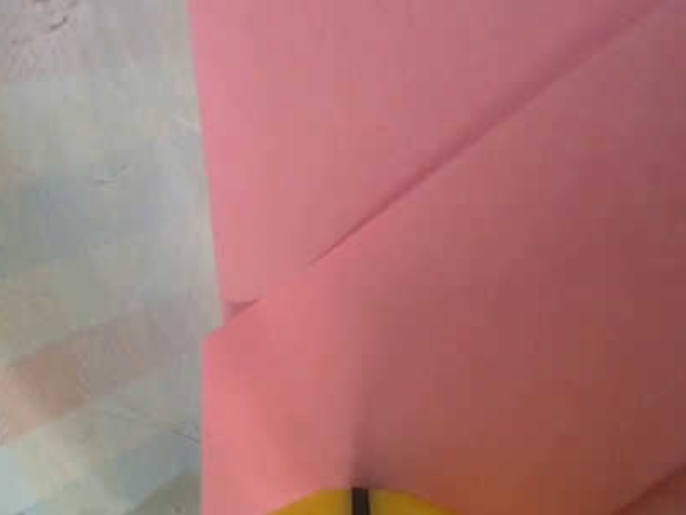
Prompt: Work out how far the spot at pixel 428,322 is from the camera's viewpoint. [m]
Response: 0.072

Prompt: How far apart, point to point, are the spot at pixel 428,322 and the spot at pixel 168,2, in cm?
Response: 5.3

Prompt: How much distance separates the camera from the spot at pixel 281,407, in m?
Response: 0.099

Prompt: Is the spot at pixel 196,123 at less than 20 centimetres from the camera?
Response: Yep.

